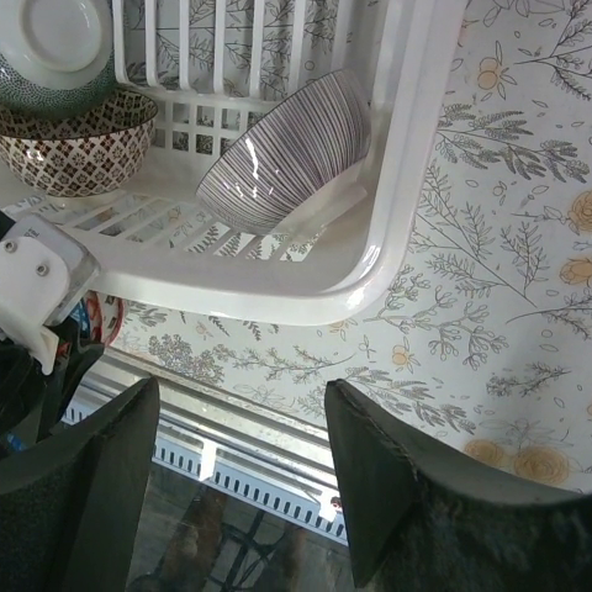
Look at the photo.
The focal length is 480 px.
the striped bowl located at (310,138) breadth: 45 mm
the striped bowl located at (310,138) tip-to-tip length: 102 mm
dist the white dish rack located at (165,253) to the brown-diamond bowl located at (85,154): 79 mm
